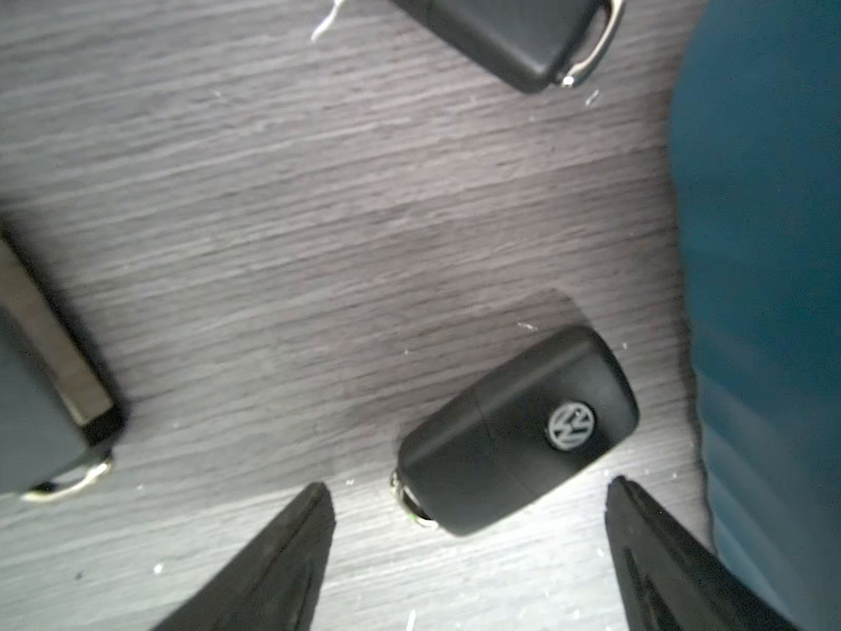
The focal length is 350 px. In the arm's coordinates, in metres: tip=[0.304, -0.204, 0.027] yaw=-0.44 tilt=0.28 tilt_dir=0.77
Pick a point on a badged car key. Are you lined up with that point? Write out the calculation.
Badged car key: pixel (518, 432)
Where the gripper would land: (463, 501)
Offset right in the picture ≈ 0.014 m
Offset up in the picture ≈ 0.020 m
Picture right, in the arm's axes = (cos(yaw), sin(yaw)) = (cos(-0.44), sin(-0.44)) = (0.905, -0.426)
Picture up, in the arm's axes = (-sin(yaw), cos(yaw)) = (0.426, 0.905)
Move = offset right × picture right + offset up × picture up = 0.014 × (0.905, -0.426) + 0.020 × (0.426, 0.905) = (0.021, 0.012) m
Target = tip + move = (0.304, -0.204) + (0.021, 0.012) = (0.325, -0.192) m
Length of the move = √(0.021² + 0.012²) = 0.024 m
Lined up (within 0.02 m)? 0.024 ≥ 0.02, so no
